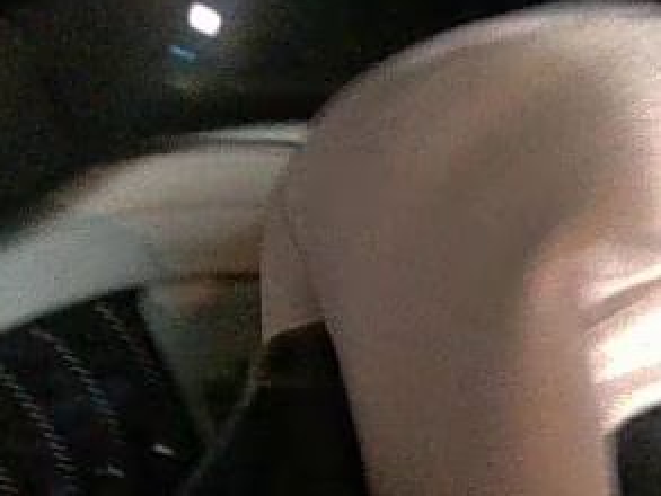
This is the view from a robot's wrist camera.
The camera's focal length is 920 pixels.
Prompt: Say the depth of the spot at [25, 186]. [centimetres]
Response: around 36.1 centimetres

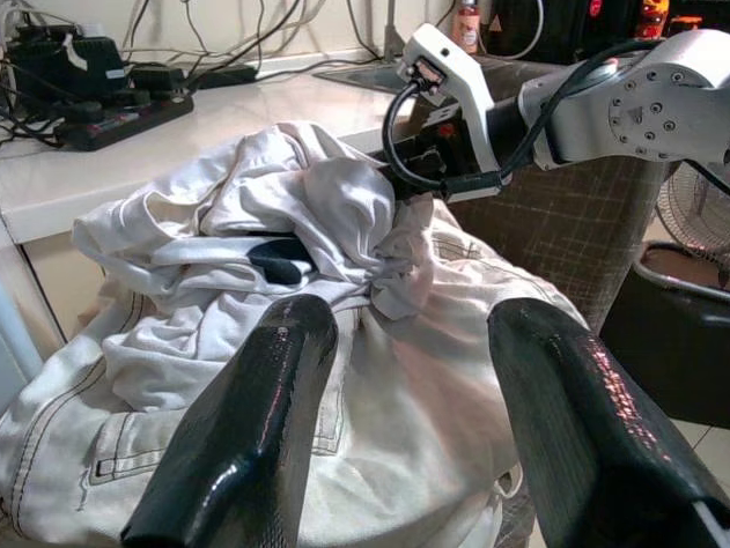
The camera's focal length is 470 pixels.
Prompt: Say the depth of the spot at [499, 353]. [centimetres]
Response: around 9.8 centimetres

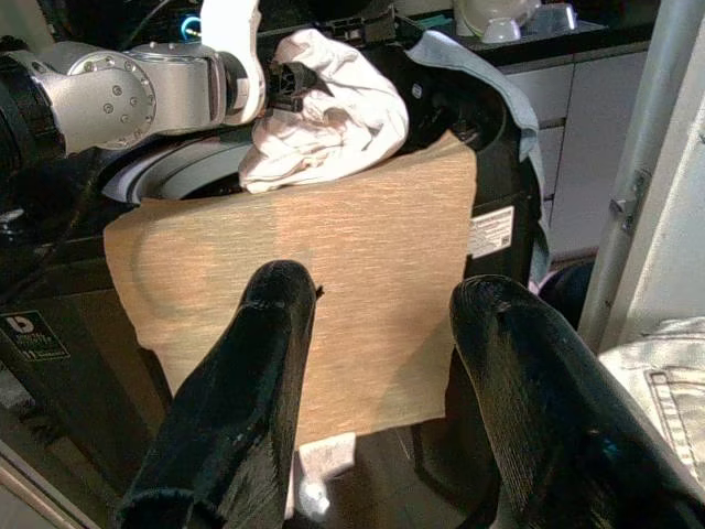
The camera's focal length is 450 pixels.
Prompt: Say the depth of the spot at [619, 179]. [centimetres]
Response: around 39.0 centimetres

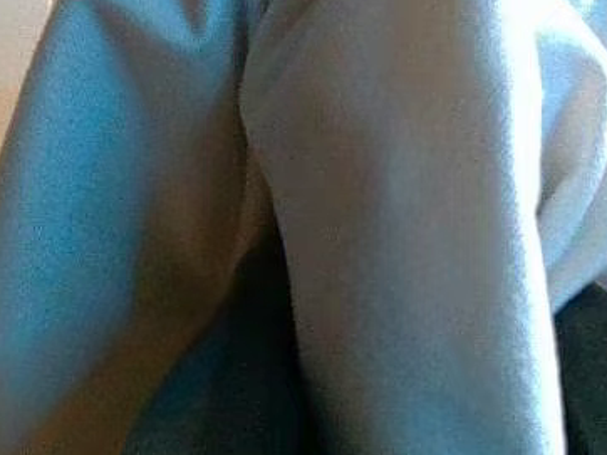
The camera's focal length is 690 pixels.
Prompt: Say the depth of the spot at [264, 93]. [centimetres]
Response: around 7.9 centimetres

